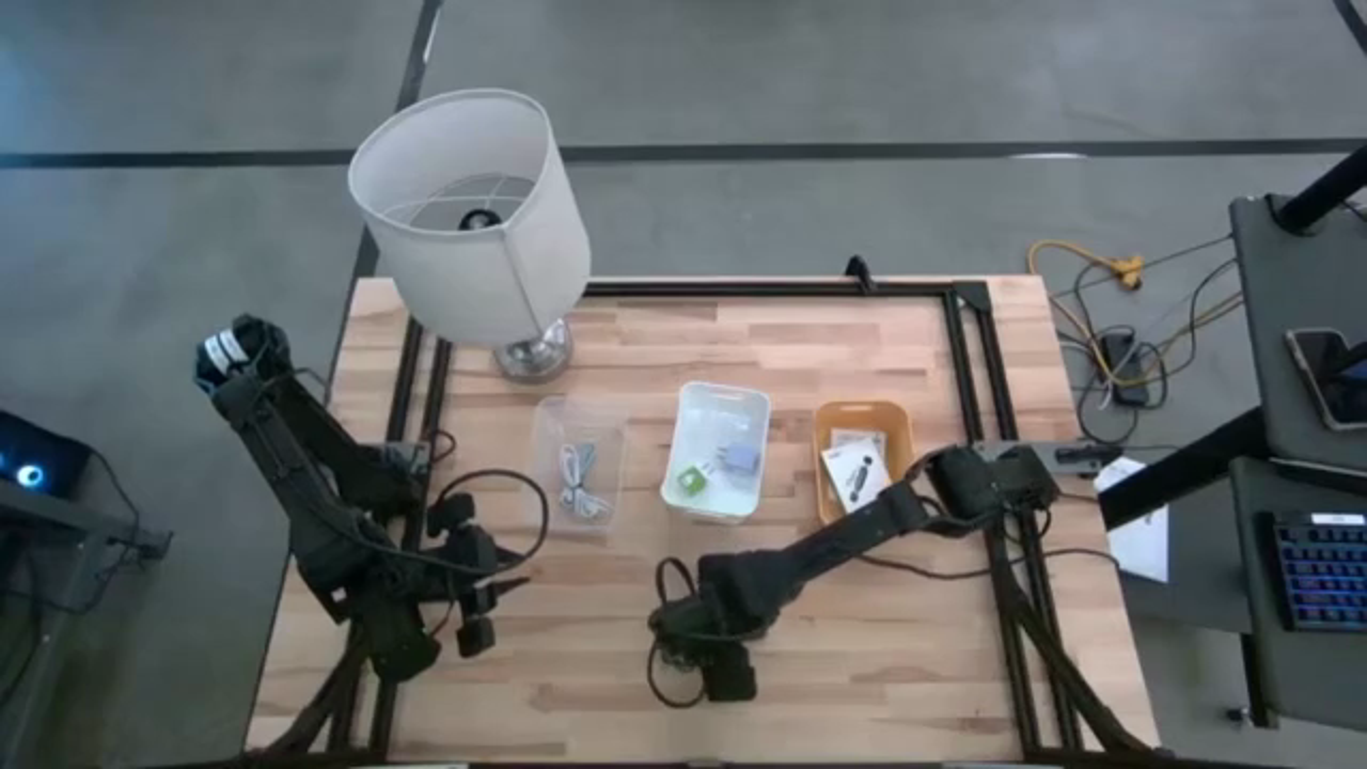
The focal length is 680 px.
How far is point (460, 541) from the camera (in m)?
0.741
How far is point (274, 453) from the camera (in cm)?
65.6
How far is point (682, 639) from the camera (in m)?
0.752
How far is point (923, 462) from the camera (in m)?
0.706
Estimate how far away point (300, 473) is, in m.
0.658
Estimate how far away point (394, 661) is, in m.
0.653
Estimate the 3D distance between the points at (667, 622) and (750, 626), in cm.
9.1
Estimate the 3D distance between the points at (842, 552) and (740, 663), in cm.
26.2
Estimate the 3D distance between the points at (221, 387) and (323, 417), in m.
0.162
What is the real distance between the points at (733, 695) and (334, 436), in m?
0.581
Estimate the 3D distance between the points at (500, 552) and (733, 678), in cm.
32.4
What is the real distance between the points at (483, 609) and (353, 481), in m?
0.263
